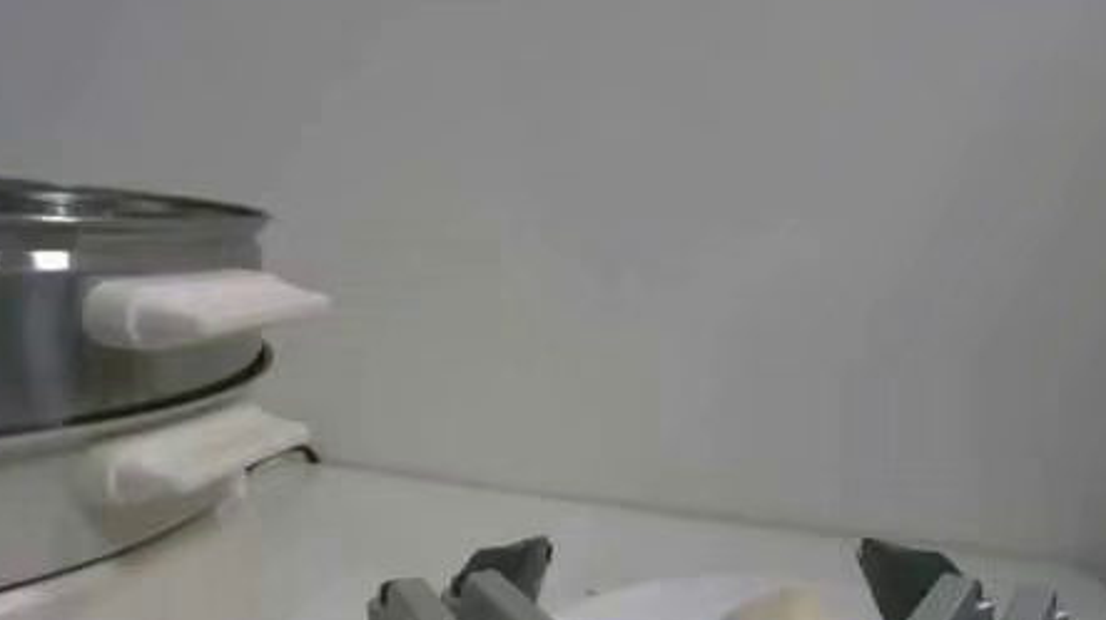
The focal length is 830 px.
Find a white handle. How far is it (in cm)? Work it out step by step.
Pixel: (148, 312)
Edges: (85, 317), (326, 301)
Size in the image = √((326 − 85)² + (317 − 301)²) = 242 px
Actual size ≈ 9.1 cm
Depth = focal length × actual size ÷ size in the image = 830 × 9.1 ÷ 242 = 31.2 cm
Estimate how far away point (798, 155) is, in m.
0.59
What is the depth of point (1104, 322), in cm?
58.3
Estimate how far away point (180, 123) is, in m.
0.66
